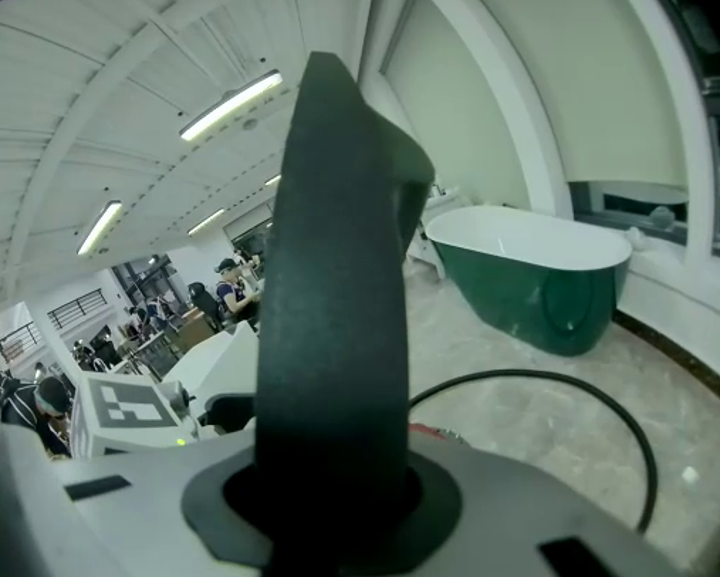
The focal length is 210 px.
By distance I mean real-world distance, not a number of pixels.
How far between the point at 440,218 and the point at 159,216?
493.3 centimetres

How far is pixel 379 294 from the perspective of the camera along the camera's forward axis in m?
0.065

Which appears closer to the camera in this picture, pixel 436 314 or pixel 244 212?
pixel 436 314

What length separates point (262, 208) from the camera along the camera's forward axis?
5270mm

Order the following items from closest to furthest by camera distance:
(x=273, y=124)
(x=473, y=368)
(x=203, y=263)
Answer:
(x=473, y=368)
(x=273, y=124)
(x=203, y=263)

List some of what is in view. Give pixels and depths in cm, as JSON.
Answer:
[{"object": "nozzle", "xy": [335, 299], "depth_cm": 6.2}]

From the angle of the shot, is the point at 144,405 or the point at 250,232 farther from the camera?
the point at 250,232

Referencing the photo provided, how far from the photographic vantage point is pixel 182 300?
16.487 ft

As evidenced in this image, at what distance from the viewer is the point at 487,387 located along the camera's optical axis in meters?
0.948

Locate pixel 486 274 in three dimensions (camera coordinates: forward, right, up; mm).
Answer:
(1118, 694, 83)

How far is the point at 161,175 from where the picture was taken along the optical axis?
86.10 inches

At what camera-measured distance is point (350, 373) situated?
0.196 feet

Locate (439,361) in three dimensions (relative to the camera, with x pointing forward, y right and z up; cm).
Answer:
(124.9, 49.6, -43.8)

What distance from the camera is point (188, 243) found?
16.083 feet

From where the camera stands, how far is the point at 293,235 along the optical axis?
6.2 cm

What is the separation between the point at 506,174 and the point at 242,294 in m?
2.823

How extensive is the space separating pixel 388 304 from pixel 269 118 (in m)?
3.399

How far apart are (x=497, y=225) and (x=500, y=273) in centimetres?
67.2
